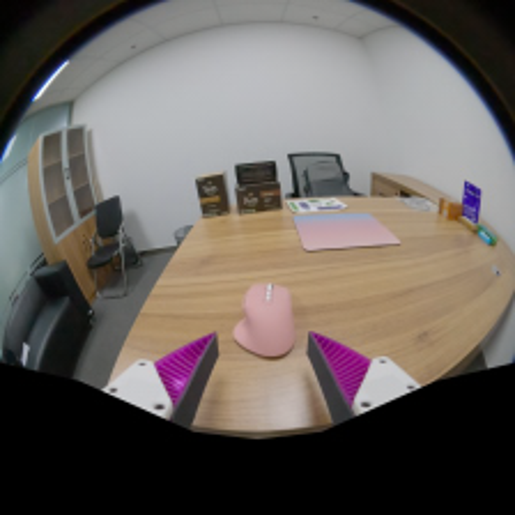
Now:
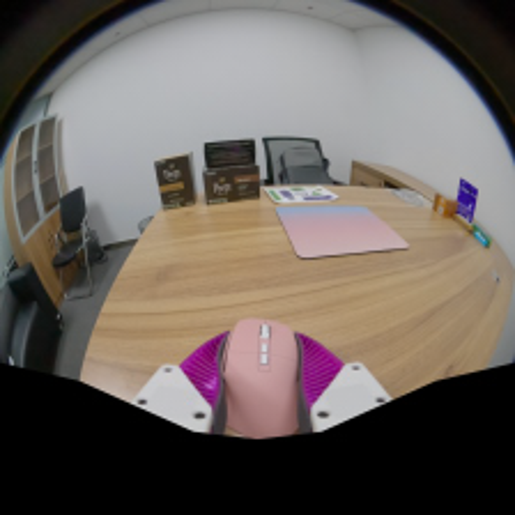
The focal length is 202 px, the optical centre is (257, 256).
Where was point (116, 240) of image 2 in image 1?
[151, 247]
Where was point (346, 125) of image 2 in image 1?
[365, 137]
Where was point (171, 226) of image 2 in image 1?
[210, 230]
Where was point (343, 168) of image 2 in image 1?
[364, 181]
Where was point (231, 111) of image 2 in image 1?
[257, 129]
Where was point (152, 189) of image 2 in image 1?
[188, 201]
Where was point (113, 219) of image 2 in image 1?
[149, 228]
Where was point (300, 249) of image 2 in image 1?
[306, 244]
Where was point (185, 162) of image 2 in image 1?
[220, 179]
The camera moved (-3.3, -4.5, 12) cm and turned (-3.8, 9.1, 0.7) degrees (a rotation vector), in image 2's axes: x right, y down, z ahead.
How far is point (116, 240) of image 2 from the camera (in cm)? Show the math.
In image 1: (151, 247)
Lens distortion: too large to triangulate
Estimated depth: about 175.6 cm
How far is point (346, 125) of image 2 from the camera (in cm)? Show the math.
In image 1: (365, 137)
Lens distortion: too large to triangulate
Estimated depth: about 145.4 cm
